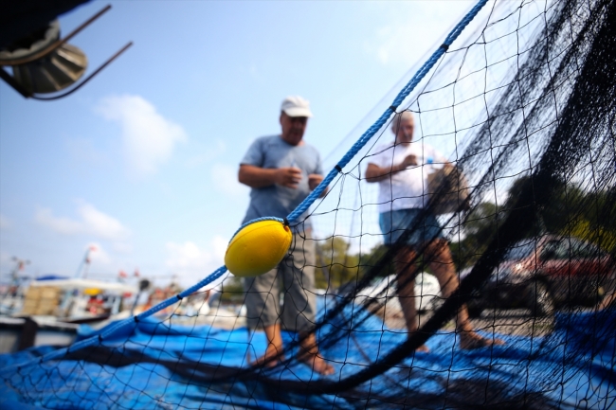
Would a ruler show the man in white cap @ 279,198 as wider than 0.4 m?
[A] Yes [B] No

[A] Yes

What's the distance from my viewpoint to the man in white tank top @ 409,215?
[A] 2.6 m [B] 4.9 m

[A] 2.6 m

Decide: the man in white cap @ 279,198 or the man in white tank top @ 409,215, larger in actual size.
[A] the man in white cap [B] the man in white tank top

[A] the man in white cap

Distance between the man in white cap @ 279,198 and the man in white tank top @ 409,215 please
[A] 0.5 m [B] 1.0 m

[B] 1.0 m

